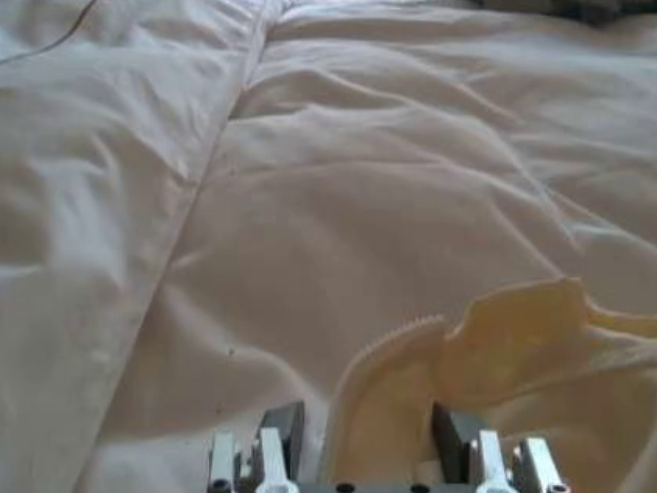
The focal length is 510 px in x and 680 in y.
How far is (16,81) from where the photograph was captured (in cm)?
35.2

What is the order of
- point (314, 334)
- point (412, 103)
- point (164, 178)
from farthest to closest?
point (412, 103)
point (164, 178)
point (314, 334)

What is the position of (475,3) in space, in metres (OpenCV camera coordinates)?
(0.285, -0.353, 0.979)

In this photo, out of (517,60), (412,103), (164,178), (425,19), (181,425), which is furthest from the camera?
(425,19)

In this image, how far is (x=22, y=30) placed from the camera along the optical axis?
515mm

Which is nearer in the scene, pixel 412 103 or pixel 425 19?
pixel 412 103

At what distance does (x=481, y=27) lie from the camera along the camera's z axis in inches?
30.70

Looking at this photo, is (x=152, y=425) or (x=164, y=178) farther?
(x=164, y=178)

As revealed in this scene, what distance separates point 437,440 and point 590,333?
0.080 m

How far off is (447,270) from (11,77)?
12.35 inches

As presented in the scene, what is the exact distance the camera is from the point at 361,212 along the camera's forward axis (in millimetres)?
338

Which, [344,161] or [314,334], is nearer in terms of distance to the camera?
[314,334]

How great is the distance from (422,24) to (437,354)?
0.645 metres

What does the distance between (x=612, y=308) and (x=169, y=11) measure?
1.719 ft

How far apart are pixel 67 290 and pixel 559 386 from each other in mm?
223

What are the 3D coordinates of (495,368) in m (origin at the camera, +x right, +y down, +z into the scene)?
(0.077, 0.042, 0.229)

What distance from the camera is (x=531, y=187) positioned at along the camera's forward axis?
0.369m

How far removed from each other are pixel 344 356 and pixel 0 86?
0.869 feet

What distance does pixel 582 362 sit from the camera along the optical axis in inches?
8.47

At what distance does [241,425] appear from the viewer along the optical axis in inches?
9.02

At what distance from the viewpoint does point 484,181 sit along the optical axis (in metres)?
0.361

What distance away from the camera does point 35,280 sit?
0.756ft

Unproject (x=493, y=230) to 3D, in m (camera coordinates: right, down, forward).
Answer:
(0.107, -0.008, 0.323)
